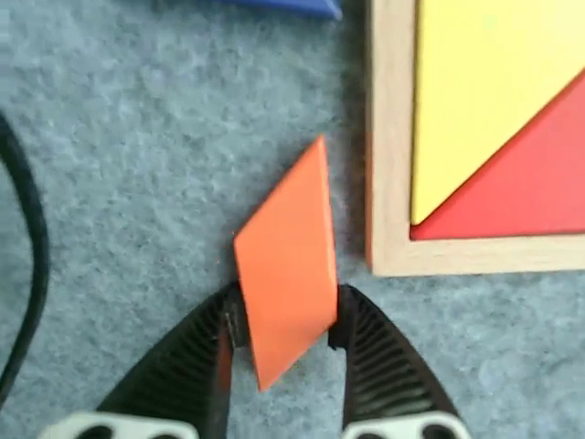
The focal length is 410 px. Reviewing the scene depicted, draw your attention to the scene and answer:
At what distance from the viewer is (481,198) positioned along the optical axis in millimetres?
97

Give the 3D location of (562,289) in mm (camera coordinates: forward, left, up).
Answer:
(116, -73, -20)

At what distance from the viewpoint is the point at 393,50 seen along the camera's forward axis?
0.281 feet

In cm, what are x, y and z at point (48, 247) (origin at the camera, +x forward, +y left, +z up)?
(11.2, 6.9, -0.7)

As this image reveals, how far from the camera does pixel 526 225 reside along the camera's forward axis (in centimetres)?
10.0

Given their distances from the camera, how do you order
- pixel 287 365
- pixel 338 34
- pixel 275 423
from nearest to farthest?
pixel 338 34 < pixel 287 365 < pixel 275 423

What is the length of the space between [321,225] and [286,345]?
36 millimetres

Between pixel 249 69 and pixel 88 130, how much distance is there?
0.04 m

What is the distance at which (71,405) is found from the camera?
13.2 centimetres

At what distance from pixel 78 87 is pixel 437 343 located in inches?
4.60

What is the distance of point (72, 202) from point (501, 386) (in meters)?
0.14

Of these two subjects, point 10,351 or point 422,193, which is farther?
point 10,351

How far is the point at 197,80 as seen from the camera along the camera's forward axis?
9.6 cm

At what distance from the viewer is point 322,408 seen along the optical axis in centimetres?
13.2

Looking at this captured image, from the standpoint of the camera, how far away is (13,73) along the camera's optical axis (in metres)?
0.10

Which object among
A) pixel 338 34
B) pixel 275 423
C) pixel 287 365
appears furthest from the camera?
pixel 275 423

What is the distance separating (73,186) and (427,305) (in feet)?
0.33

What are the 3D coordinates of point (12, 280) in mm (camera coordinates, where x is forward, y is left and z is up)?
(116, 82, -17)

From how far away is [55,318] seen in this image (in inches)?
4.74

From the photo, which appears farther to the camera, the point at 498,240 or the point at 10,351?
the point at 10,351

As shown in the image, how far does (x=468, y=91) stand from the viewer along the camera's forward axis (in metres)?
0.09

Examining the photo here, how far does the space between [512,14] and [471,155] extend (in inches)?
1.13

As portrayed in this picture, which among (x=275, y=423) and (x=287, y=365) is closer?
(x=287, y=365)
